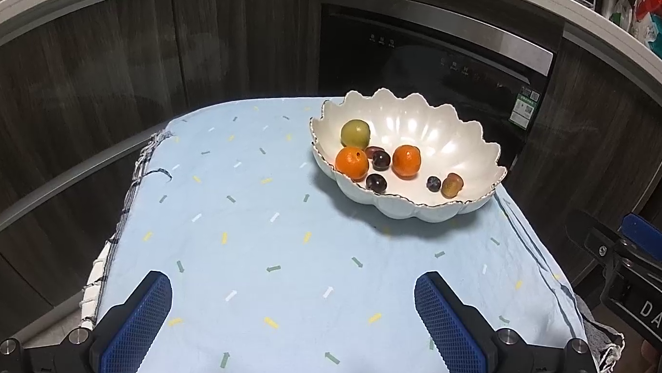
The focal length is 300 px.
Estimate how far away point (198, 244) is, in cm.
32.7
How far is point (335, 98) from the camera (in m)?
0.59
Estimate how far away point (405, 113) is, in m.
0.48
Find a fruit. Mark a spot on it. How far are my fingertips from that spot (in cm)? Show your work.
Where the fingertips would meet: at (289, 266), depth ≈ 13.1 cm
Fruit: at (351, 162), depth ≈ 38.2 cm
Ahead = object depth - fingertip depth = 38.2 - 13.1 = 25.1 cm
Right of the fingertips ≈ 8.1 cm
Down from the fingertips ≈ -7.0 cm
Total distance = sqrt(ahead^2 + right^2 + down^2) = sqrt(25.1^2 + 8.1^2 + (-7.0)^2) = 27.3 cm
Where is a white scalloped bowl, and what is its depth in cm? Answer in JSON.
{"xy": [450, 145], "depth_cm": 43.6}
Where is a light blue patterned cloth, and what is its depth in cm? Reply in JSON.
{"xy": [292, 365], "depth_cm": 22.7}
